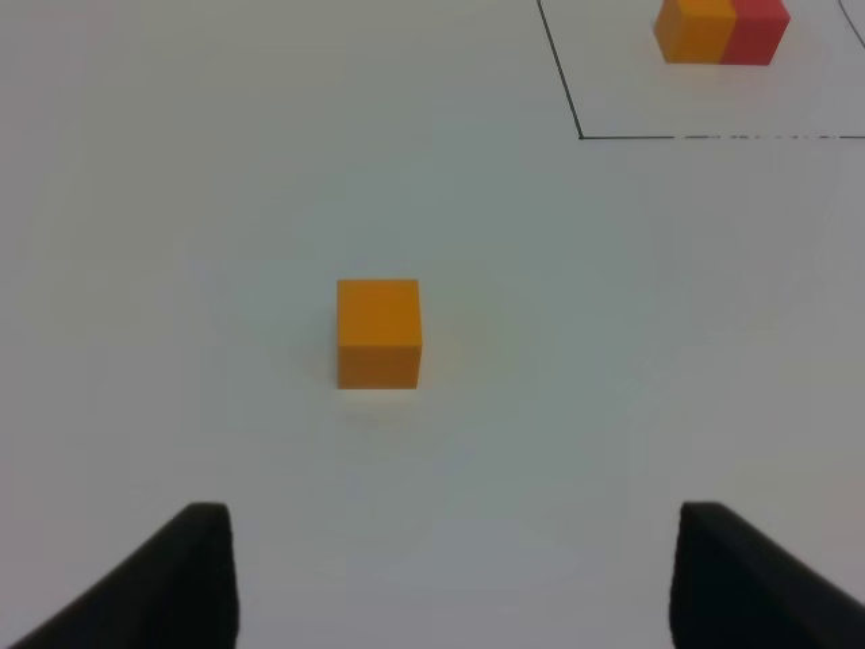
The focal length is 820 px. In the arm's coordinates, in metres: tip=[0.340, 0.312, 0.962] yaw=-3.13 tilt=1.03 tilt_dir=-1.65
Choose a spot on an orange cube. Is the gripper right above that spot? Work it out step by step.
Orange cube: pixel (380, 344)
Going straight down, the gripper lands: below the image
Offset right in the image ~ -0.002 m
Offset up in the image ~ 0.166 m
Image right, in the arm's axes = (cos(yaw), sin(yaw)) = (cos(-3.13), sin(-3.13)) = (-1.000, -0.012)
Image up, in the arm's axes = (-sin(yaw), cos(yaw)) = (0.012, -1.000)
Move = offset right * image right + offset up * image up = -0.002 * (-1.000, -0.012) + 0.166 * (0.012, -1.000) = (0.004, -0.166) m
New position = tip + move = (0.340, 0.312) + (0.004, -0.166) = (0.344, 0.146) m
Distance to move = sqrt(0.004**2 + (-0.166)**2) = 0.166 m
Lined up (within 0.02 m)? 0.166 >= 0.02, so no
